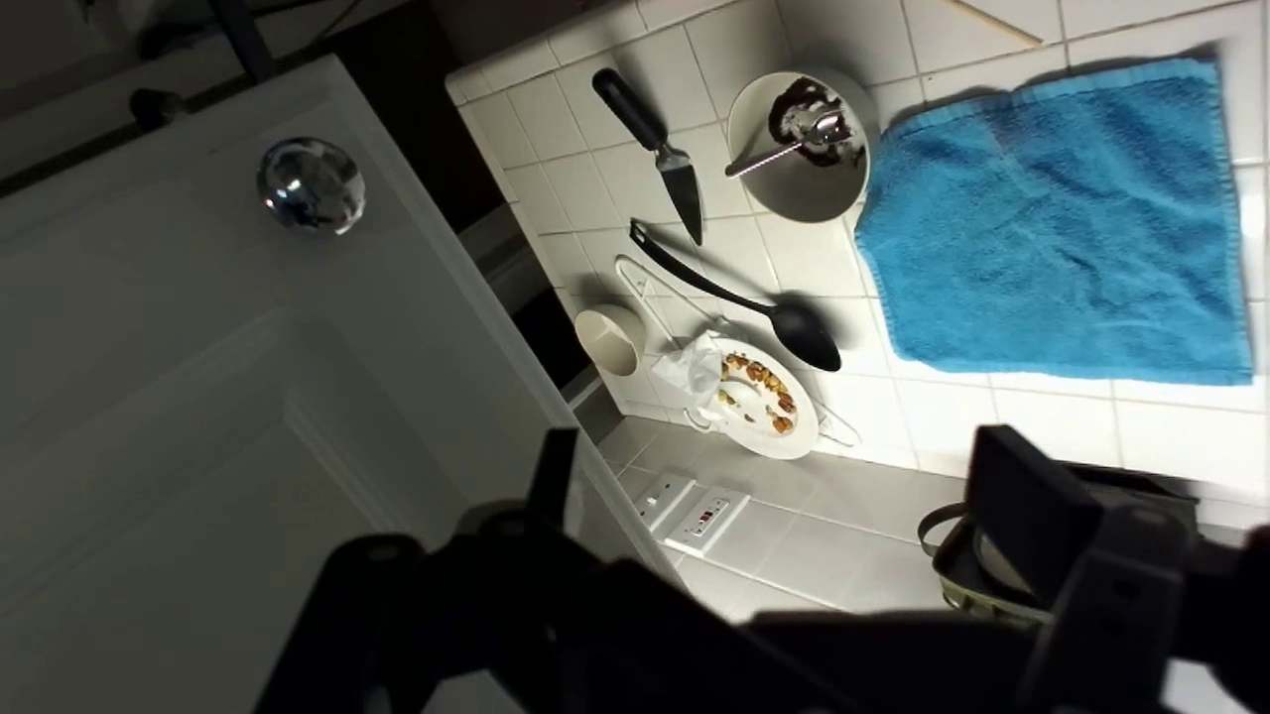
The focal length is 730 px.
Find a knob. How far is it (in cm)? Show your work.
Pixel: (313, 185)
Edge pixels: (305, 228), (319, 138)
Size in the image = √((319 − 305)² + (228 − 138)²) = 91 px
Real size ≈ 2.9 cm
Depth = focal length × real size / size in the image = 730 × 2.9 / 91 = 23.3 cm
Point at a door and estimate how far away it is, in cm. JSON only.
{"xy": [219, 416], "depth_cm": 22.1}
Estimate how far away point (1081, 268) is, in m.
0.626
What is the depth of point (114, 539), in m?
0.204
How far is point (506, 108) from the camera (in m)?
0.994
